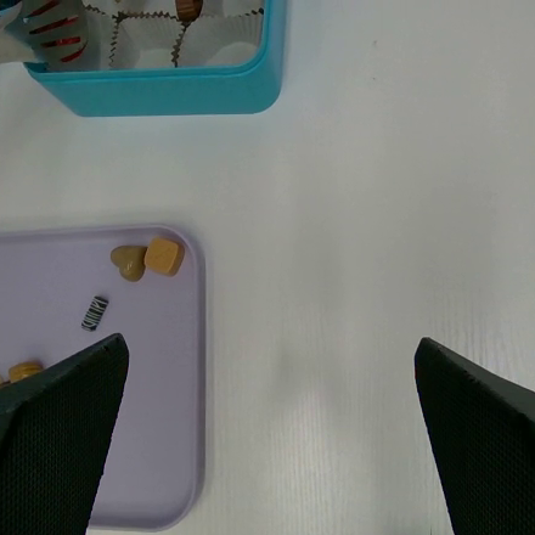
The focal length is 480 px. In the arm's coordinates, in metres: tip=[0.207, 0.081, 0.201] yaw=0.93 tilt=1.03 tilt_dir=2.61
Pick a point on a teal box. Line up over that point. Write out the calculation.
Teal box: pixel (247, 88)
Going straight down, the gripper lands at: (323, 355)
Gap right in the picture ≈ -0.048 m
Gap up in the picture ≈ 0.185 m
Picture right, in the arm's axes = (cos(yaw), sin(yaw)) = (cos(0.93), sin(0.93)) = (0.598, 0.802)
Picture up, in the arm's axes = (-sin(yaw), cos(yaw)) = (-0.802, 0.598)
Move = gap right × picture right + gap up × picture up = -0.048 × (0.598, 0.802) + 0.185 × (-0.802, 0.598) = (-0.177, 0.072) m
New position = tip + move = (0.207, 0.081) + (-0.177, 0.072) = (0.030, 0.153) m
Distance to move = √((-0.177)² + 0.072²) = 0.191 m
Lined up before the move (within 0.02 m)? 0.191 ≥ 0.02, so no
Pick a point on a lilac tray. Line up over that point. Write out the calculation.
Lilac tray: pixel (12, 304)
Going straight down, the gripper lands at: (323, 355)
Gap right in the picture ≈ -0.247 m
Gap up in the picture ≈ 0.039 m
Picture right, in the arm's axes = (cos(yaw), sin(yaw)) = (cos(0.93), sin(0.93)) = (0.598, 0.802)
Picture up, in the arm's axes = (-sin(yaw), cos(yaw)) = (-0.802, 0.598)
Move = gap right × picture right + gap up × picture up = -0.247 × (0.598, 0.802) + 0.039 × (-0.802, 0.598) = (-0.179, -0.175) m
New position = tip + move = (0.207, 0.081) + (-0.179, -0.175) = (0.028, -0.094) m
Distance to move = √((-0.179)² + (-0.175)²) = 0.250 m
Lined up before the move (within 0.02 m)? 0.250 ≥ 0.02, so no
